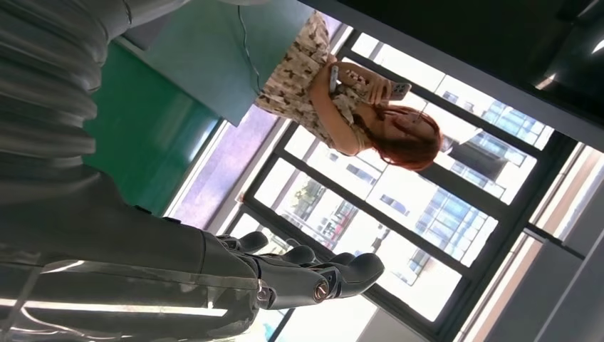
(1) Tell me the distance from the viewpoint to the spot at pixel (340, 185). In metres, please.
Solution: The scene depth at the spot at pixel (340, 185) is 2.74 m.
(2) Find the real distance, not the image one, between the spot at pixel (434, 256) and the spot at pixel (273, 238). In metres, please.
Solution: distance from the spot at pixel (434, 256) to the spot at pixel (273, 238) is roughly 1.36 m
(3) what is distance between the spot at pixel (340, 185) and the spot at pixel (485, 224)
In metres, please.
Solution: The spot at pixel (340, 185) and the spot at pixel (485, 224) are 1.19 m apart.
